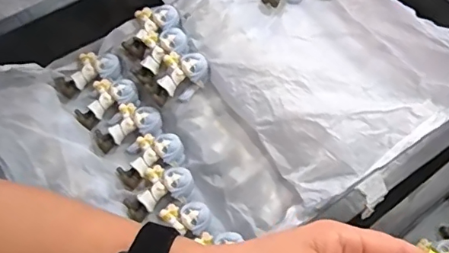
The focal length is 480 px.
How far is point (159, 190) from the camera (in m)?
0.421
